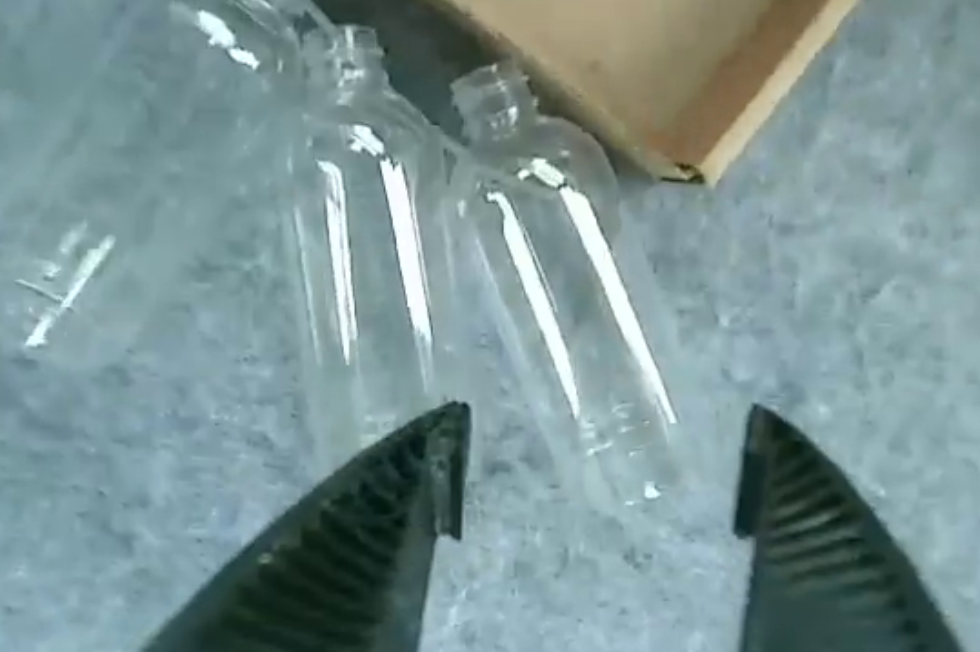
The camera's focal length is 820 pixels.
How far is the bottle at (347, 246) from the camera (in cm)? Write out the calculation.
Real size ~ 4.2 cm
Endpoints: (292, 253), (449, 234)
Size in the image = sqrt((449 - 292)**2 + (253 - 234)**2) = 158 px
Distance = focal length * real size / size in the image = 820 * 4.2 / 158 = 21.8 cm
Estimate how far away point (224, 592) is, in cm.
8.4
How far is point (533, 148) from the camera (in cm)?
19.1
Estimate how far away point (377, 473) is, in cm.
10.8
